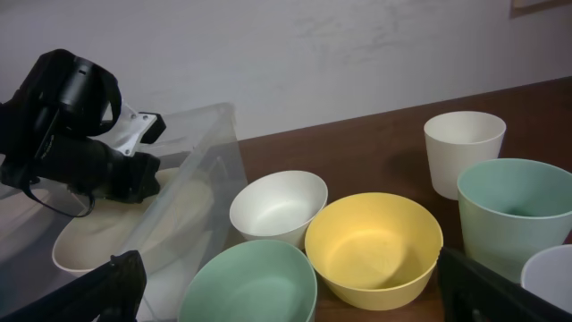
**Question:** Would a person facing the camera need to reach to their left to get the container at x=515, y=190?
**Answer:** Yes.

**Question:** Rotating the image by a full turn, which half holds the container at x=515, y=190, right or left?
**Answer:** Right.

